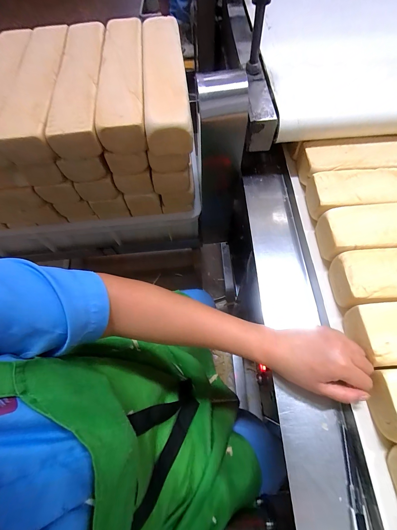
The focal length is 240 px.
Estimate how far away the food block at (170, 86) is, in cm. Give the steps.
Opposite edges: (157, 16), (172, 155)
Real size: about 26.5 cm
Size in the image = sqrt((172 - 157)^2 + (155 - 16)^2) = 140 px
Distance from the camera = focal length * real size / size in the image = 240 * 26.5 / 140 = 45.4 cm
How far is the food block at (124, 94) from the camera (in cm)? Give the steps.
Opposite edges: (115, 19), (121, 153)
Real size: about 25.8 cm
Size in the image = sqrt((121 - 115)^2 + (153 - 19)^2) = 134 px
Distance from the camera = focal length * real size / size in the image = 240 * 25.8 / 134 = 46.2 cm
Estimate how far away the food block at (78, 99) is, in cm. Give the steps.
Opposite edges: (75, 24), (73, 159)
Real size: about 25.9 cm
Size in the image = sqrt((75 - 73)^2 + (159 - 24)^2) = 135 px
Distance from the camera = focal length * real size / size in the image = 240 * 25.9 / 135 = 46.0 cm
